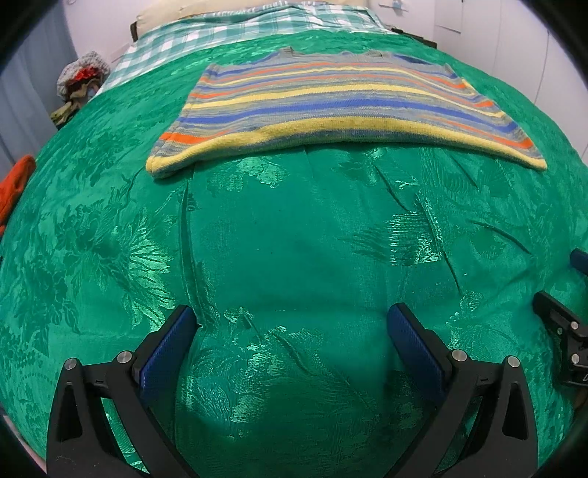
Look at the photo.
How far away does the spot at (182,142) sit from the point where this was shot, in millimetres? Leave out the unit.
140

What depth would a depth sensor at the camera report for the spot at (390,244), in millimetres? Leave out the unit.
97

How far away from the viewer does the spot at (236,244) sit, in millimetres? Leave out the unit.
104

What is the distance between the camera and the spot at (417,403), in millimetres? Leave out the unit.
63

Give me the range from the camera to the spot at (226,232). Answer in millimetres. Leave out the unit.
109

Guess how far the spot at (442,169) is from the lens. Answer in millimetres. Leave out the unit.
112

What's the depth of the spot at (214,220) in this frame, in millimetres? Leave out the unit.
114

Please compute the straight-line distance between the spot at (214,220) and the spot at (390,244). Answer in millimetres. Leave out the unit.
88

